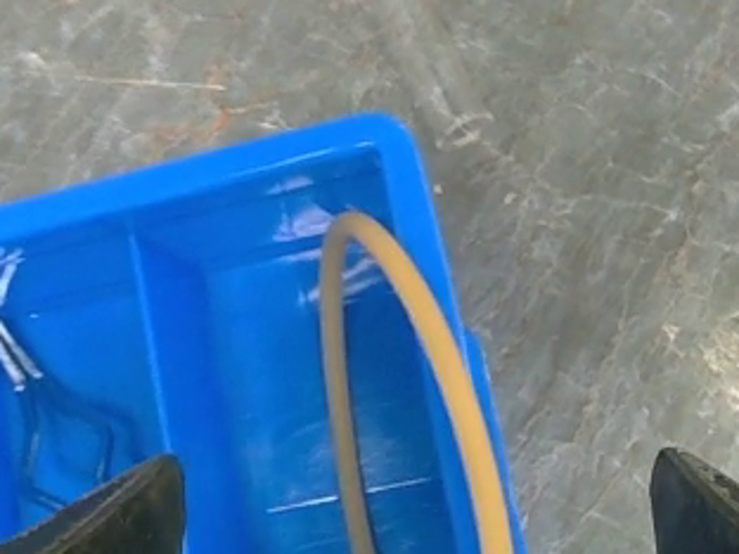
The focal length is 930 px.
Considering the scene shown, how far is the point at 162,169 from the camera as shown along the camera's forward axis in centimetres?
26.4

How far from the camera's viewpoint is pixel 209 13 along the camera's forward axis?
14.59 inches

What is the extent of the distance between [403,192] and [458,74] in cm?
11.0

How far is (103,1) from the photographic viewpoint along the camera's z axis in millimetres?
380

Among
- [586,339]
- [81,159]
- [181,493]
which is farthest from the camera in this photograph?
[81,159]

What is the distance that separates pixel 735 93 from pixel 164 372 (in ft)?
0.711

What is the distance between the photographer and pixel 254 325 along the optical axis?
334 mm

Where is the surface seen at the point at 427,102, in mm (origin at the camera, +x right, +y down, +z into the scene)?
(22, -63, 346)

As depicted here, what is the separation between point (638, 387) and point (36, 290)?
0.676 feet

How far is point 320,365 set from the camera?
1.072 feet

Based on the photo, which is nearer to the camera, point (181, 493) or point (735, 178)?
point (181, 493)

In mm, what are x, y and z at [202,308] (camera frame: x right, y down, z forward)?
(-58, 12, 330)

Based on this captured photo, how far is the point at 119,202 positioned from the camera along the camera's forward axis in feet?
0.867

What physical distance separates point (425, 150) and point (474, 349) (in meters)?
0.111

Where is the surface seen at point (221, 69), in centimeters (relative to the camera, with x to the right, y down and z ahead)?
(-5.5, -7.8, 36.4)

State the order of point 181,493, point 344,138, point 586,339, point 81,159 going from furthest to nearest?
point 81,159 → point 586,339 → point 344,138 → point 181,493

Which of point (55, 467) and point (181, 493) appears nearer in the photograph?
point (181, 493)

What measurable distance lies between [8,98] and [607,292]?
24.3 cm

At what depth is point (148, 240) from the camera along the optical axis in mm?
293

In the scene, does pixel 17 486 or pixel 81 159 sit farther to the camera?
pixel 81 159

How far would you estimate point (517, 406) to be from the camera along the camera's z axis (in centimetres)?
31.7

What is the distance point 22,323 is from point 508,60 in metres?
0.202

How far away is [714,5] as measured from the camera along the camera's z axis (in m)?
0.334
